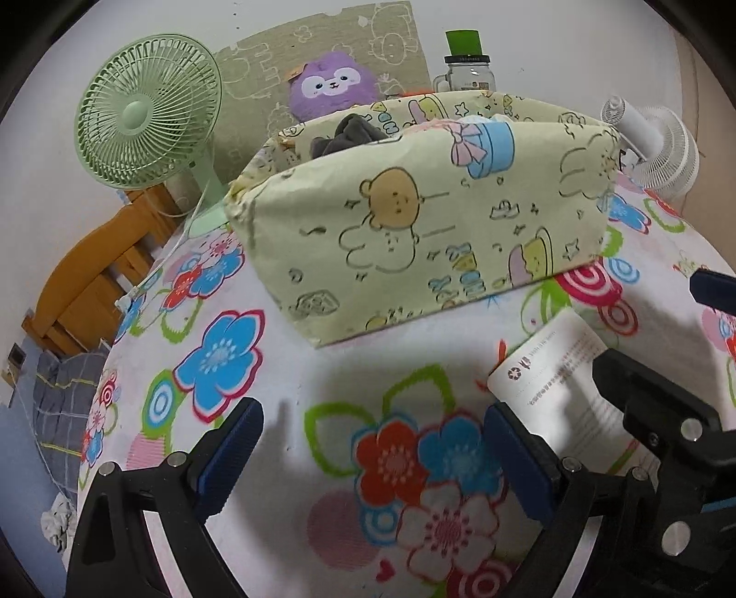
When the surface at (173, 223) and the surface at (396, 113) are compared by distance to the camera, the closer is the surface at (396, 113).
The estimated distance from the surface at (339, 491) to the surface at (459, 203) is 13.0 centimetres.
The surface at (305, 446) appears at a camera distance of 12.7 centimetres.
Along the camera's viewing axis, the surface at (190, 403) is 16.1 centimetres out.
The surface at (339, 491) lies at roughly 11.0 centimetres from the camera.
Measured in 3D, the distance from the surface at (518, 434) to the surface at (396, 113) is 23.6 centimetres.
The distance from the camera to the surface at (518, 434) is 8.3 centimetres.
